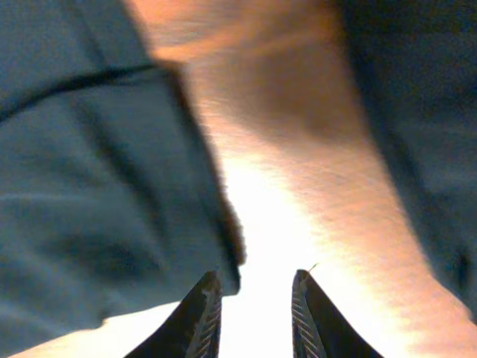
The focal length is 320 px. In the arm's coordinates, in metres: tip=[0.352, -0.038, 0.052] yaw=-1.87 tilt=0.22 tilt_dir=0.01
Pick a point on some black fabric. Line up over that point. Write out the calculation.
Black fabric: at (464, 64)
Spot straight below the gripper: (266, 221)
Offset right in the image: about 0.068 m
Offset up in the image: about 0.069 m
Image right, in the arm's axes = (cos(yaw), sin(yaw)) = (cos(-1.87), sin(-1.87)) = (-0.295, -0.956)
Image up, in the arm's axes = (-sin(yaw), cos(yaw)) = (0.956, -0.295)
Move = offset right * image right + offset up * image up = 0.068 * (-0.295, -0.956) + 0.069 * (0.956, -0.295) = (0.046, -0.085) m
Target = tip + move = (0.352, -0.038) + (0.046, -0.085) = (0.398, -0.123) m
Distance to move = sqrt(0.046^2 + (-0.085)^2) = 0.097 m
Lined up before moving (within 0.02 m)? 0.097 >= 0.02, so no
